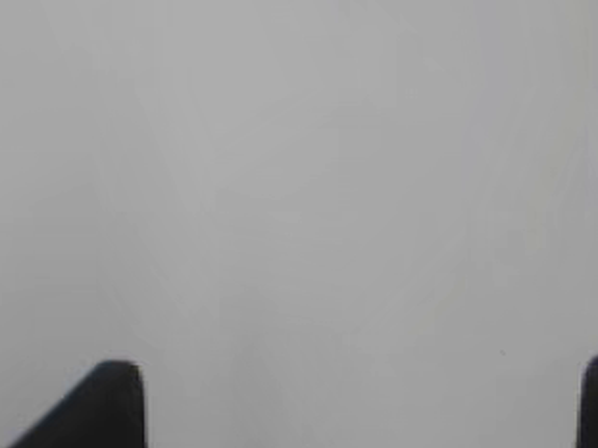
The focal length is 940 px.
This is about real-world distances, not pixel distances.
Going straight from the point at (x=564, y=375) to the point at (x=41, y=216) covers 23.9 cm.
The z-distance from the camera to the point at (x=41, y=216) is 43.1 cm.
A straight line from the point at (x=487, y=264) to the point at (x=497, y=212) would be 3.2 cm long.
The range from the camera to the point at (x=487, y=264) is 43.3 cm.
